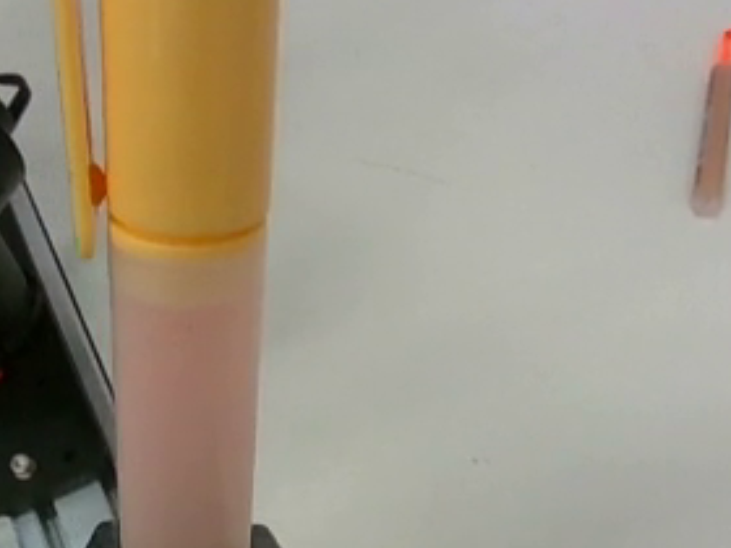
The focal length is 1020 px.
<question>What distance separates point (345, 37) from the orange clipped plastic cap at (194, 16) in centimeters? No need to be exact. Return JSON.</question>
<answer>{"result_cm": 49}</answer>
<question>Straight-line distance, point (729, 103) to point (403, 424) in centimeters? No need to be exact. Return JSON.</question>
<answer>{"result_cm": 22}</answer>
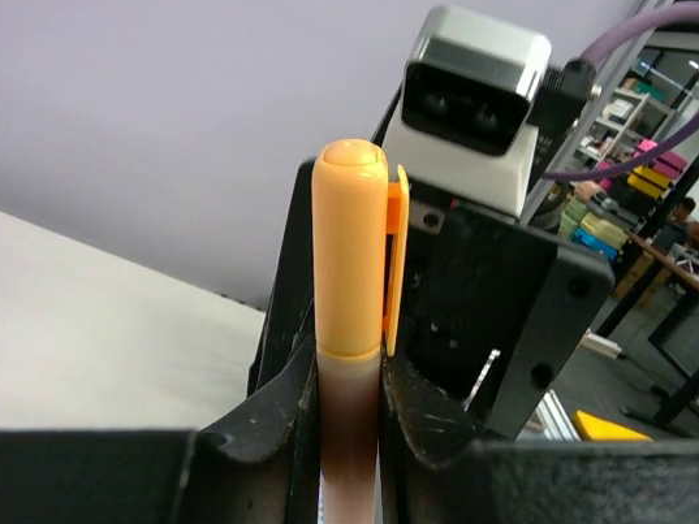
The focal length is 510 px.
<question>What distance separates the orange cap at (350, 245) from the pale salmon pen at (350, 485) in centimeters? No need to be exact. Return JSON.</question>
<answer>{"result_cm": 6}</answer>
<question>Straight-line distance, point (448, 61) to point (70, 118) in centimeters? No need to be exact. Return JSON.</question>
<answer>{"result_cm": 74}</answer>
